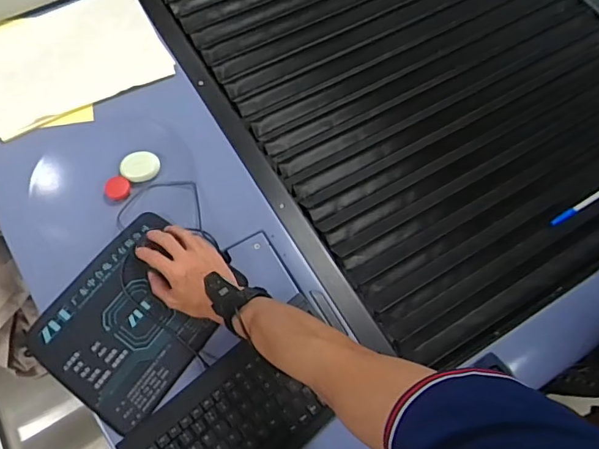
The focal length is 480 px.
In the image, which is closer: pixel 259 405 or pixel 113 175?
pixel 259 405

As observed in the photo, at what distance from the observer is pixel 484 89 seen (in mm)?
844

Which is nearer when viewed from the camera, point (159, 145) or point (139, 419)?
point (139, 419)

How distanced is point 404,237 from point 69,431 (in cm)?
73.0

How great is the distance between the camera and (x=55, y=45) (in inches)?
33.41

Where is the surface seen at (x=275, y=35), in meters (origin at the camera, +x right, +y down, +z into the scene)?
(-0.045, -0.348, 0.879)

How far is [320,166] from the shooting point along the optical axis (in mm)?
772

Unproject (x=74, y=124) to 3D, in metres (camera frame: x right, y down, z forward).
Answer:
(-0.372, -0.166, 0.781)

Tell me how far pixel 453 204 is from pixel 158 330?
463mm

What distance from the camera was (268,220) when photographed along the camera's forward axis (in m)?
0.724

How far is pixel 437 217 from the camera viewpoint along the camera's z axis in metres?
0.717

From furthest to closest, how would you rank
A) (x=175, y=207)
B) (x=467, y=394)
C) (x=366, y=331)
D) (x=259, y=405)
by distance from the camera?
(x=175, y=207) → (x=366, y=331) → (x=259, y=405) → (x=467, y=394)

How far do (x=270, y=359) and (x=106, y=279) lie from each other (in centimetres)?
31.1

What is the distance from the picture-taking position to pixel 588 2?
902mm

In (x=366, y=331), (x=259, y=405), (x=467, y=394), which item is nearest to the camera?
(x=467, y=394)

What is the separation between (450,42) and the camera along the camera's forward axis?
882 mm

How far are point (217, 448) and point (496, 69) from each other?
771 millimetres

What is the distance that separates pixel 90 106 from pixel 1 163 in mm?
165

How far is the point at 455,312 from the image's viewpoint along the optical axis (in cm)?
71.8

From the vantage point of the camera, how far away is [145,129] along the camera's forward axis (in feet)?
2.562

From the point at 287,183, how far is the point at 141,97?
0.293 m

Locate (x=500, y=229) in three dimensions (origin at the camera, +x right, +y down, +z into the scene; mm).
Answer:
(305, 7, 729)

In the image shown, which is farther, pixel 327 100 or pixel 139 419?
pixel 327 100
